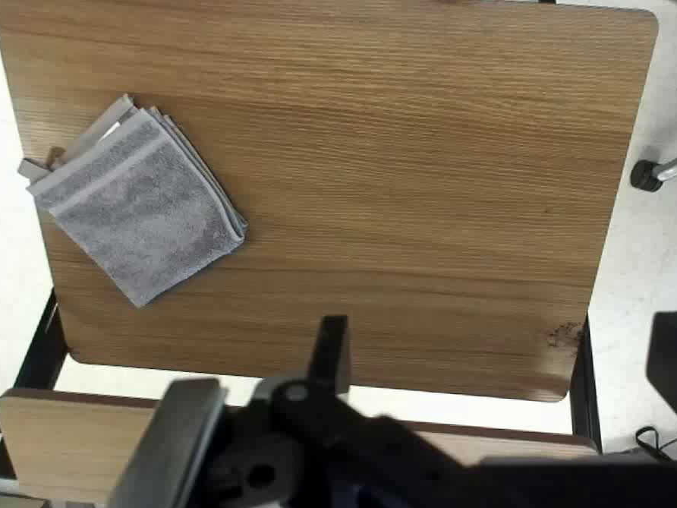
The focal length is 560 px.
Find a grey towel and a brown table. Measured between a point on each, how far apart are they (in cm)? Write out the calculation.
Grey towel: at (143, 209), depth ≈ 56.4 cm
Brown table: at (414, 167), depth ≈ 56.5 cm
Gap in the image plane ≈ 27.8 cm
Depth gap = 56.5 - 56.4 = 0.1 cm
Total distance = √(gap in the image plane² + depth gap²) = √(27.8² + 0.1²) = 27.8 cm
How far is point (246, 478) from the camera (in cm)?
11.1
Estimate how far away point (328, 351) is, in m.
0.13
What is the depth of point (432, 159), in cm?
56.1
